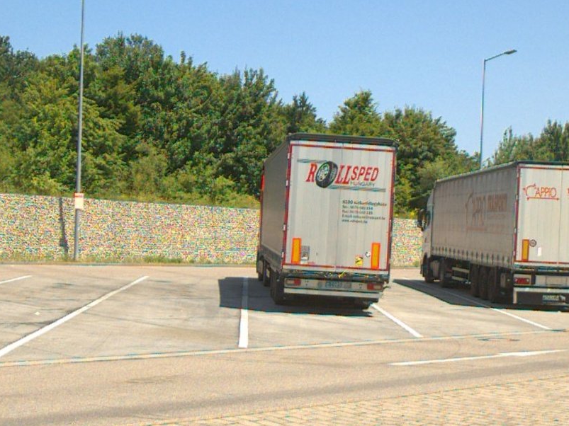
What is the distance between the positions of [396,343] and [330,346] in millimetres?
1305

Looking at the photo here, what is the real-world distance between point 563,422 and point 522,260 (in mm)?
22707

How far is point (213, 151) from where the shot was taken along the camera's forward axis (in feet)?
198

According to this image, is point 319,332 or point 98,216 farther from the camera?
point 98,216

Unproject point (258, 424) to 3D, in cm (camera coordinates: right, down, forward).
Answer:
(-21, 162, 911)

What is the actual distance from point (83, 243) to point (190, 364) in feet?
112

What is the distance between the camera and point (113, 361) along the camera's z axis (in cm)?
1591

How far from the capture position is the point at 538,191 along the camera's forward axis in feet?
106

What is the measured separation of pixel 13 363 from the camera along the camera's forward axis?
15419mm

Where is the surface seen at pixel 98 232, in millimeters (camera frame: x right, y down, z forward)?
(-8038, 812, 49459)

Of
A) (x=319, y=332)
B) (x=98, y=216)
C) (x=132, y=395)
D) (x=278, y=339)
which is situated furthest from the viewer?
(x=98, y=216)

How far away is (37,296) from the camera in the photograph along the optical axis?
27809 millimetres

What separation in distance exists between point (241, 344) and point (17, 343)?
12.4 feet

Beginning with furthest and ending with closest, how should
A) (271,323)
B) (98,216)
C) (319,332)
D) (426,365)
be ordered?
(98,216) → (271,323) → (319,332) → (426,365)

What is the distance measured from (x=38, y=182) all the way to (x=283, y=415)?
41.9 meters

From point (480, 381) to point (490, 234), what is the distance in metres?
22.0

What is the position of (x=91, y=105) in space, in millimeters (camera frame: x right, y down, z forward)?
(-9281, -4921, 55088)

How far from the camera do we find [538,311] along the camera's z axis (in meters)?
31.7

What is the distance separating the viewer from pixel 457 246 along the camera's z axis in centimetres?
4071

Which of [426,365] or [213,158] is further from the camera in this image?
[213,158]

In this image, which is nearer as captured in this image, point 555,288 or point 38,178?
point 555,288

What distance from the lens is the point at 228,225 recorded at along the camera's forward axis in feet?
181

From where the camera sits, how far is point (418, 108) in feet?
248
